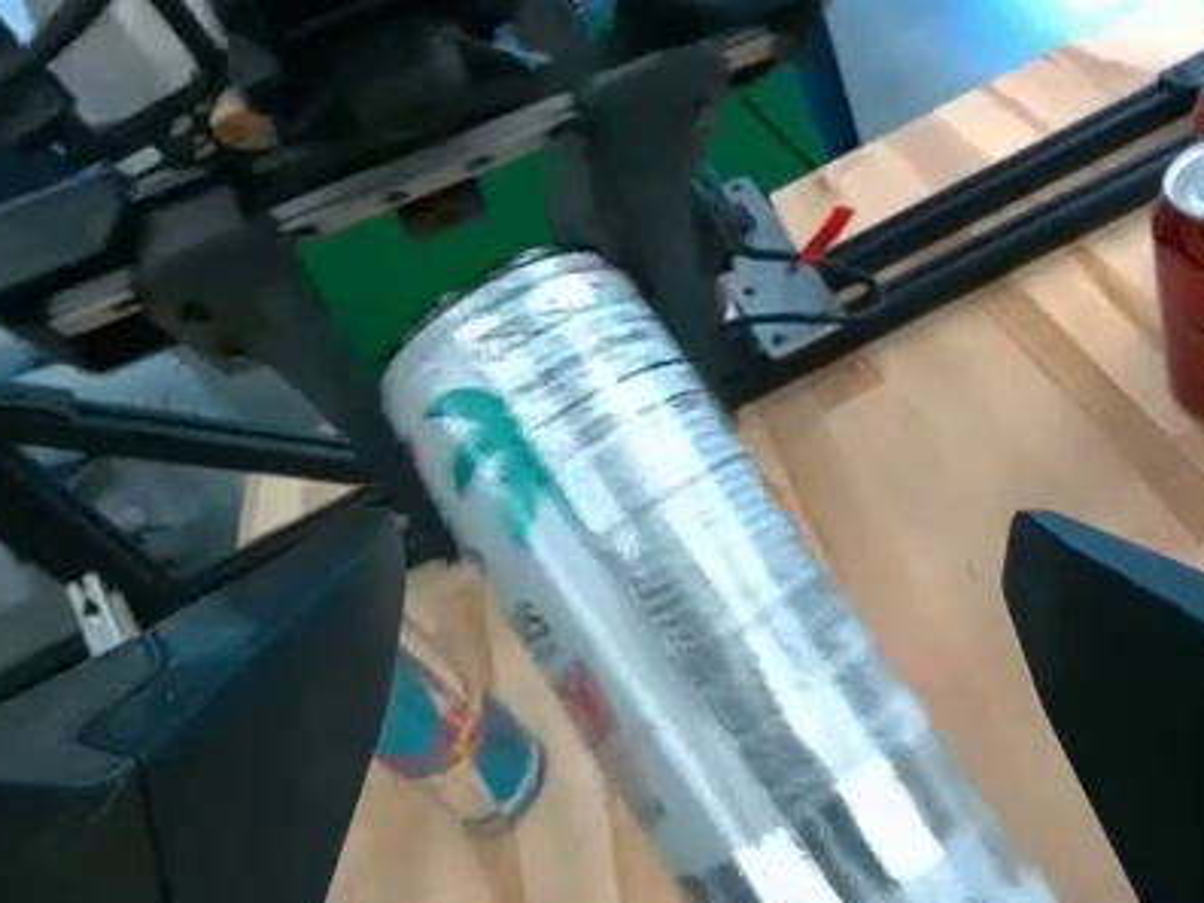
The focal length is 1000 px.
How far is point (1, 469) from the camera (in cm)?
50.7
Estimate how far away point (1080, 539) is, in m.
0.096
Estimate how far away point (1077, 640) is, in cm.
9.4
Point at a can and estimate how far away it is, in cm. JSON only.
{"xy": [807, 807], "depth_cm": 15.7}
